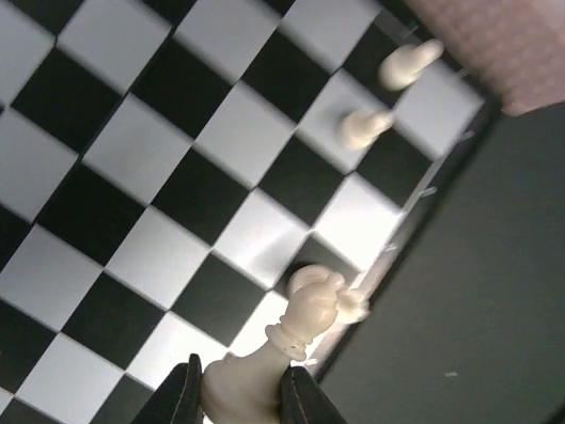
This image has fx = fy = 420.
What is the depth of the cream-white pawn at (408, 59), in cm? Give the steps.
Real size ≈ 1.5 cm
Opposite edges: (398, 48), (421, 74)
Size in the image = √((421 - 398)² + (74 - 48)²) = 35 px
Distance from the camera = focal length · real size / size in the image = 420 · 1.5 / 35 = 18.0 cm
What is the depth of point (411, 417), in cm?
21.9
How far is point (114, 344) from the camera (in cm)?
17.3
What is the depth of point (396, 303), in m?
0.21
